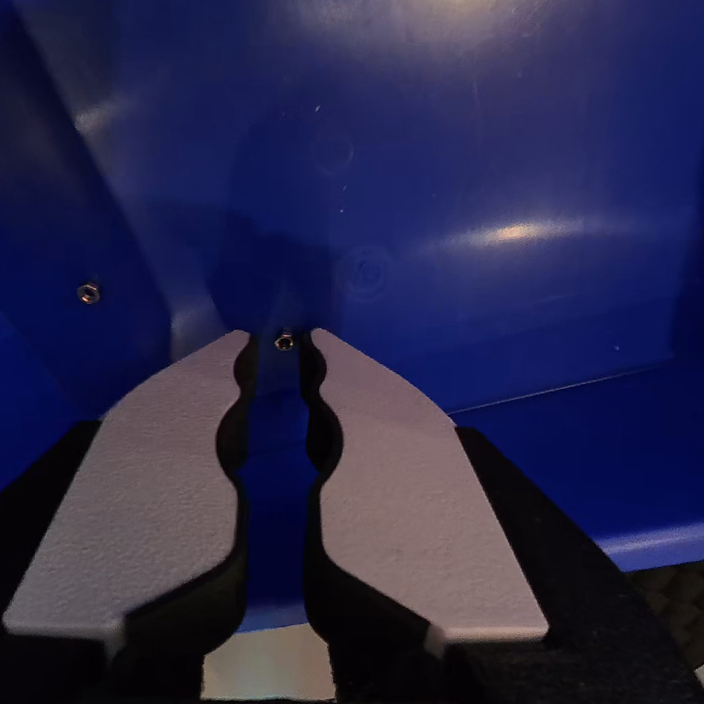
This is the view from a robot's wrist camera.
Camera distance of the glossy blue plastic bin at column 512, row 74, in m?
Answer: 0.113
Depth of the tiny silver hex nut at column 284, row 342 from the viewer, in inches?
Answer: 5.7
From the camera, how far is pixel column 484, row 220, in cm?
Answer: 13.1
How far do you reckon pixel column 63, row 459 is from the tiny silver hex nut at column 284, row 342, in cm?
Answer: 7.1
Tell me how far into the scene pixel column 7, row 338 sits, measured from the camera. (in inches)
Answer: 5.1
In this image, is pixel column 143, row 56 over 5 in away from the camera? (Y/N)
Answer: N.
